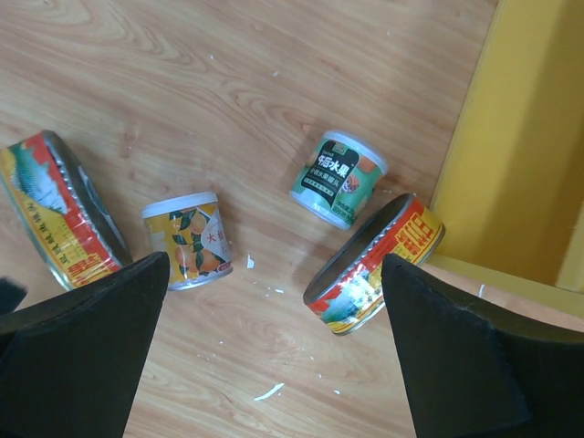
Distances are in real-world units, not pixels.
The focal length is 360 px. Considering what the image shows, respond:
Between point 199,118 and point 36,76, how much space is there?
15.7 cm

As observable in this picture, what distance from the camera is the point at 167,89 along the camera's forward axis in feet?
1.14

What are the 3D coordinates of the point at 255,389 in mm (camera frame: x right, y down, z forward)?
(-35, 179, 367)

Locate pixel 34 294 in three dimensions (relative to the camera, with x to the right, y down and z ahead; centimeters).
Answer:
(-24.8, 7.6, 34.1)

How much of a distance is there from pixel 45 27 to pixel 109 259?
0.769 feet

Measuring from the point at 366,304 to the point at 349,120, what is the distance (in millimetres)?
184

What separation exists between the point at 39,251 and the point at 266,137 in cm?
22.0

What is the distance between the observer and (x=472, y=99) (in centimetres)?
36.5

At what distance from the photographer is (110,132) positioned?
0.34 metres

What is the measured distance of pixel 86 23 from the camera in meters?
0.34

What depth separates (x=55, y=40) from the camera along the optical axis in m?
0.33

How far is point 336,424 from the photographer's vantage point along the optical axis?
37.7 centimetres

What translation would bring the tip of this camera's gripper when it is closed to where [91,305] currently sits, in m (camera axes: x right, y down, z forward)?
(-0.046, 0.004, -0.056)

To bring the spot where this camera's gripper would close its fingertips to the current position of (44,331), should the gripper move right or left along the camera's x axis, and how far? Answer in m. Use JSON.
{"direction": "left", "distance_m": 0.046}

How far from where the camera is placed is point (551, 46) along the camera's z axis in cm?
36.9

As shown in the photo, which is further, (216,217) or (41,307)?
(216,217)

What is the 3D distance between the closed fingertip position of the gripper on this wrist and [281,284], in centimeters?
22.2

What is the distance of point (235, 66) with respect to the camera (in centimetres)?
35.2

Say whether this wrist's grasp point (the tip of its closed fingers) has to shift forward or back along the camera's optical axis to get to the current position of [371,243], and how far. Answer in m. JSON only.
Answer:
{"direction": "forward", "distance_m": 0.156}

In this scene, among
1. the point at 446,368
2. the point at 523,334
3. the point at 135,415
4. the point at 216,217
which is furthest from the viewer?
the point at 135,415

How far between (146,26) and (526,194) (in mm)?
423

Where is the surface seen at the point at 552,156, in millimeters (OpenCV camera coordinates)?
(280, -64, 373)

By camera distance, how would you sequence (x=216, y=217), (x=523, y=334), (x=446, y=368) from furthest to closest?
(x=216, y=217)
(x=446, y=368)
(x=523, y=334)

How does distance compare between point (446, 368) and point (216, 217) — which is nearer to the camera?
point (446, 368)

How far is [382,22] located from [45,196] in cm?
35.4

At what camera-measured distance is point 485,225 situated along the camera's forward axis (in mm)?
370

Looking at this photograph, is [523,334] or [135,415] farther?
[135,415]
